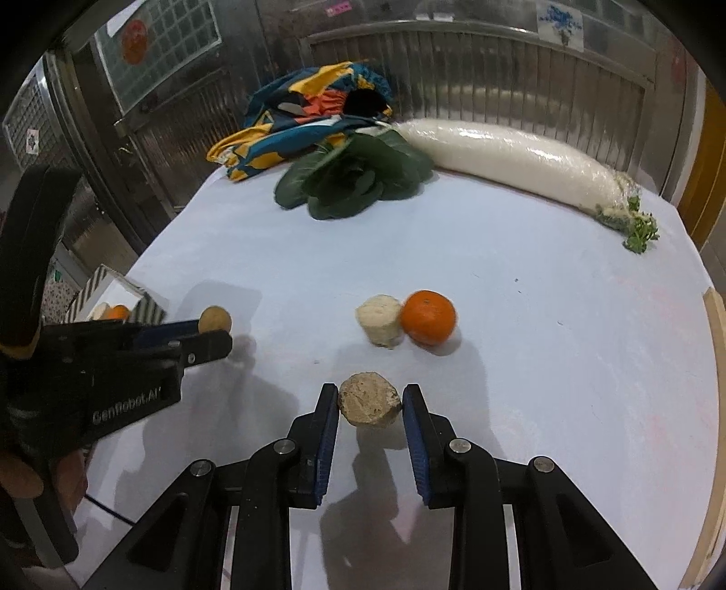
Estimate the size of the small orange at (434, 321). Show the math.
Actual size ≈ 3.2 cm
Edges: (403, 304), (452, 331)
Size in the image = √((452 - 403)² + (331 - 304)²) = 56 px
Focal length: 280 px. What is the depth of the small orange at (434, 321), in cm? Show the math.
Distance from the camera = focal length · actual size / size in the image = 280 · 3.2 / 56 = 16.0 cm
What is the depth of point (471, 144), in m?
0.24
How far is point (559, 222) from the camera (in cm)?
22.0
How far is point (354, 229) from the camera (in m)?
0.25
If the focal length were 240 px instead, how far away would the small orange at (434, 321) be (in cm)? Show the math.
Distance from the camera = focal length · actual size / size in the image = 240 · 3.2 / 56 = 13.7 cm
